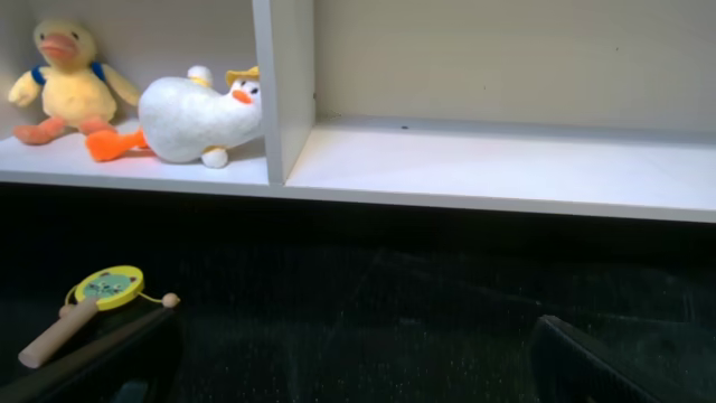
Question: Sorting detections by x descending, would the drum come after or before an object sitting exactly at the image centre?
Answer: After

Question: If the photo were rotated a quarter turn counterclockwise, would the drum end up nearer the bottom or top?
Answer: Bottom

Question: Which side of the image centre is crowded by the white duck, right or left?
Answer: Left

